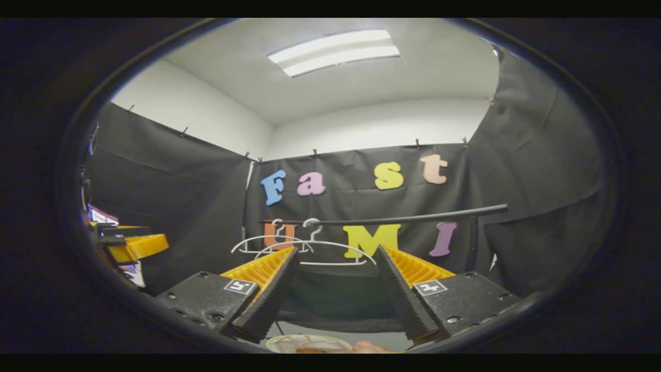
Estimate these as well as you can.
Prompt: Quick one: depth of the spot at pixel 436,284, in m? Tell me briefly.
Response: I'd estimate 0.07 metres.

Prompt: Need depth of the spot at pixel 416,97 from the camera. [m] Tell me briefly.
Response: About 1.76 metres.

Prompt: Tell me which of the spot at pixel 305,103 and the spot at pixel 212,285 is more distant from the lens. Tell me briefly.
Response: The spot at pixel 305,103 is more distant.

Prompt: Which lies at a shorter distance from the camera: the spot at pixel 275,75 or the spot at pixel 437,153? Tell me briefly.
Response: I'd say the spot at pixel 437,153.

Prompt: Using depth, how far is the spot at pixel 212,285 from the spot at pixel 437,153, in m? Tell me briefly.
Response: They're about 1.48 metres apart.

